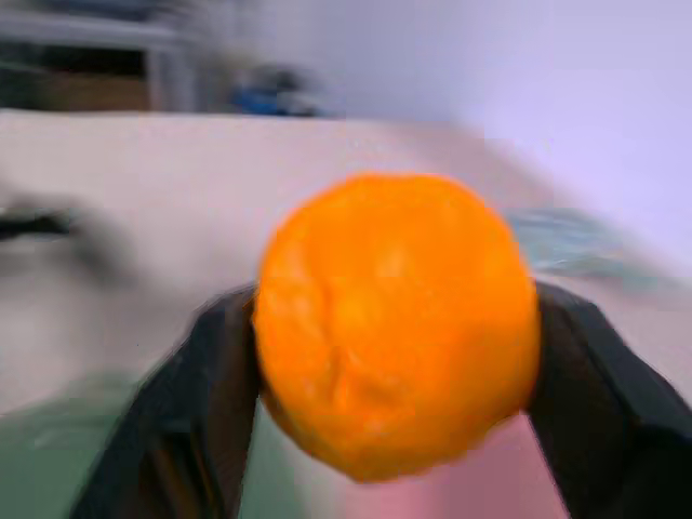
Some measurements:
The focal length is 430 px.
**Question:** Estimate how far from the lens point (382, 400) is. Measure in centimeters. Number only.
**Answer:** 7

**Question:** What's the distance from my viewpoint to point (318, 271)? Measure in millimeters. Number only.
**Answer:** 75

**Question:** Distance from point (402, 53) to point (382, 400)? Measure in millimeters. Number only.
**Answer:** 915

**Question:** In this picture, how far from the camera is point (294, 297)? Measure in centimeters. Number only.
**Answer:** 7

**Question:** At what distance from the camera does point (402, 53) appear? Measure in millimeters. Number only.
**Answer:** 860

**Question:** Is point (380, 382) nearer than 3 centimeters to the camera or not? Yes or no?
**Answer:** No.

